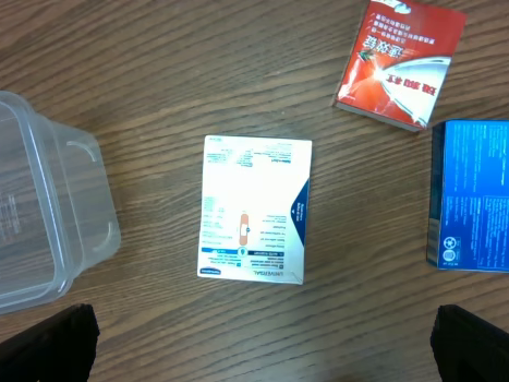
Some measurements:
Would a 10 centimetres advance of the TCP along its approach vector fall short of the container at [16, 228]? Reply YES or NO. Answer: YES.
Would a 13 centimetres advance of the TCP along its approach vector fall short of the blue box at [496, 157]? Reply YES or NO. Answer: YES.
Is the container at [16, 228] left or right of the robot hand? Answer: Pretty sure it's left.
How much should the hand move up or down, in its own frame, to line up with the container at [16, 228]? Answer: You'd move 9.0 centimetres down.
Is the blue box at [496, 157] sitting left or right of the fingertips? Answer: The blue box at [496, 157]? right.
